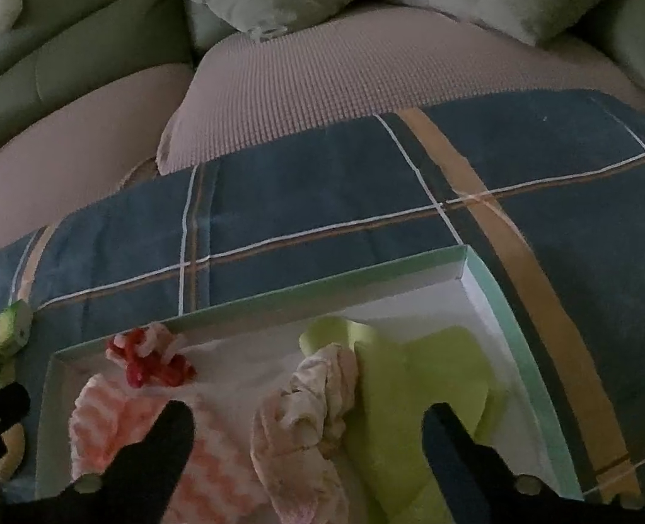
**Question:** For this image, determine the depth of the red scrunchie at x=149, y=360. In inches, please.
**Answer:** That's 8.1 inches.

**Question:** What distance is the crumpled pale pink rag at x=309, y=426 from the camera at? In inches, please.
**Answer:** It's about 6.0 inches away.

**Question:** Tell me the distance from the viewpoint to the tray at x=499, y=304. In inches, please.
**Answer:** Close to 7.7 inches.

**Question:** Is pixel x=507, y=85 nearer the camera than pixel x=232, y=6, or is it the reverse?
**Answer:** Pixel x=507, y=85 is closest.

**Question:** depth of pixel x=395, y=156
In inches, please.
**Answer:** Its depth is about 13.0 inches.

**Question:** Work out how far the green cloth at x=423, y=395 is from the camera's viewpoint. In inches, please.
**Answer:** Depth: 7.2 inches.

**Question:** Quick check: how far is the tray at x=499, y=304 from the red scrunchie at x=149, y=360? In inches, please.
**Answer:** Somewhere around 7.9 inches.

